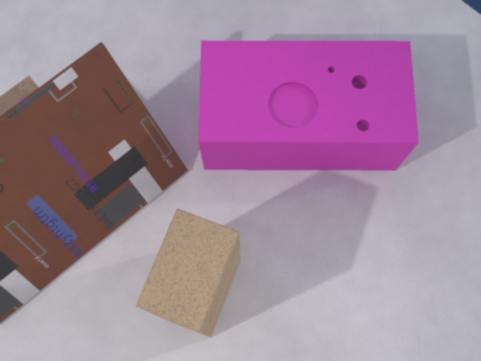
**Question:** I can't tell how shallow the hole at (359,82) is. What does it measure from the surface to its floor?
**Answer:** approximately 1.0 cm

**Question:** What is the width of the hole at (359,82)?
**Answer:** approximately 0.9 cm

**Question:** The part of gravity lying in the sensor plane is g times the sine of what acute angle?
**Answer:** approximately 16 degrees

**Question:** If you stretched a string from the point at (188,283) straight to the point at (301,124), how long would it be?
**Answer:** approximately 12.4 cm

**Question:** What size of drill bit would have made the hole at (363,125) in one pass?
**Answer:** approximately 0.7 cm

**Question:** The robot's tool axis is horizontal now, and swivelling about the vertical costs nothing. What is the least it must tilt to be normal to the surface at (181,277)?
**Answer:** approximately 90 degrees

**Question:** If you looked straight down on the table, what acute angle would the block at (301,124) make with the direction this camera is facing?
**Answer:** approximately 89 degrees

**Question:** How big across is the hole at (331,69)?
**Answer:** approximately 0.4 cm

